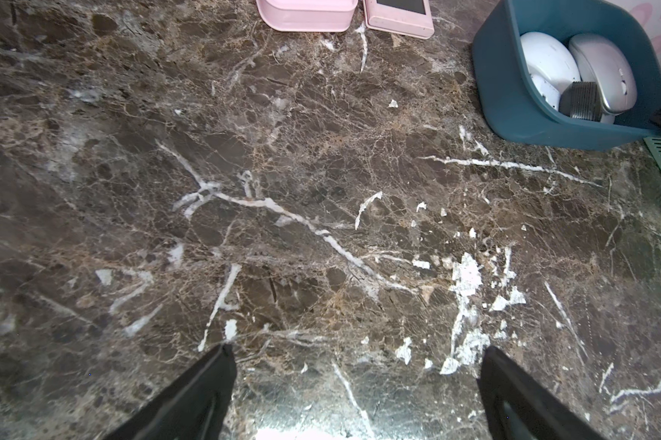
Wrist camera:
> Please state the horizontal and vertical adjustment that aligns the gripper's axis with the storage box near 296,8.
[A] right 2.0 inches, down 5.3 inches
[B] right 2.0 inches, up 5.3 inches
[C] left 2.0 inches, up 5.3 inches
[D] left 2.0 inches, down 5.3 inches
[C]
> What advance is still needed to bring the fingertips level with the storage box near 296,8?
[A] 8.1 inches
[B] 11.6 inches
[A]
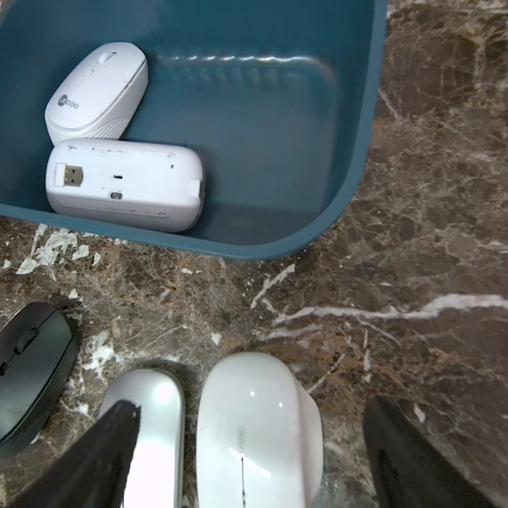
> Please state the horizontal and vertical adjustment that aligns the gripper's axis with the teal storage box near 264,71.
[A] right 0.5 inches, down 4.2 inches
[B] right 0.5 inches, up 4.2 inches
[B]
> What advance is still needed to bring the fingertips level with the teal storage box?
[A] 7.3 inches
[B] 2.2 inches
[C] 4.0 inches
[A]
